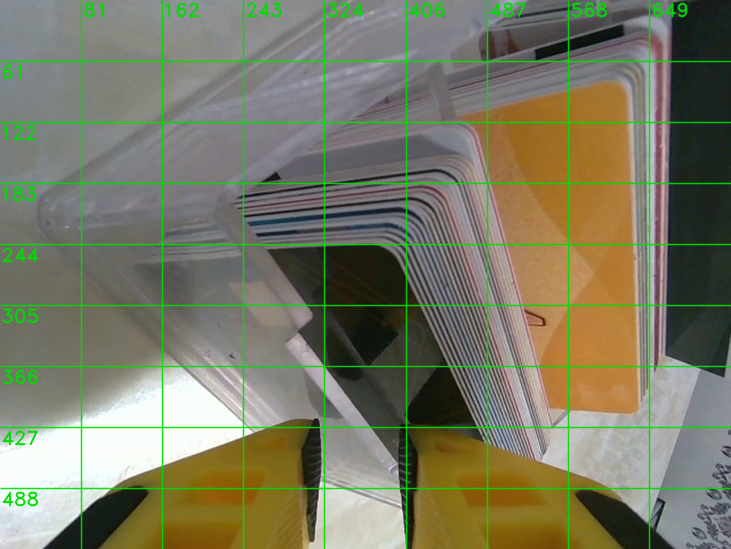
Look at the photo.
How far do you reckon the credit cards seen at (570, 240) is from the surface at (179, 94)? Straight-line distance, the credit cards seen at (570, 240) to the surface at (179, 94): 3.1in.
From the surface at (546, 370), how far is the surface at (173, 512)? The distance of the surface at (546, 370) from the surface at (173, 512) is about 3.1in.
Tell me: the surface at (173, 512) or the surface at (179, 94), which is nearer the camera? Between the surface at (173, 512) and the surface at (179, 94), the one that comes first in depth is the surface at (173, 512).
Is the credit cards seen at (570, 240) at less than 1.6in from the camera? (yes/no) No.
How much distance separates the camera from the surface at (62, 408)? From where the picture was taken, the surface at (62, 408) is about 3.5in away.
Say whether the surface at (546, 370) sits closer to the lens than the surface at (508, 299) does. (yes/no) No.
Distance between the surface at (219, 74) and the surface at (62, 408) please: As the crow flies, the surface at (219, 74) to the surface at (62, 408) is 2.9in.
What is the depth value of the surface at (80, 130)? The estimated depth of the surface at (80, 130) from the camera is 3.1in.
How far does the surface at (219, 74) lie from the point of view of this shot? The depth at the surface at (219, 74) is 3.6in.
